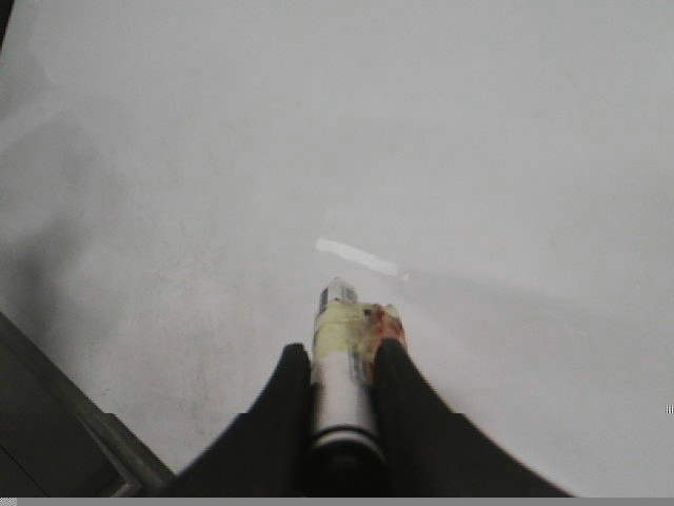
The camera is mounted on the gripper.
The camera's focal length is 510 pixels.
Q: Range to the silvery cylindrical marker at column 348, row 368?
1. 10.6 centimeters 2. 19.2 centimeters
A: 1
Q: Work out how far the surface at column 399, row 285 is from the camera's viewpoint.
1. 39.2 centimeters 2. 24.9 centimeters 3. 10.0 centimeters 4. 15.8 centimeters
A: 2
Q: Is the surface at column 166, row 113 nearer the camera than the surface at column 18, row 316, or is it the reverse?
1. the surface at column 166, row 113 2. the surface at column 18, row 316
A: 1
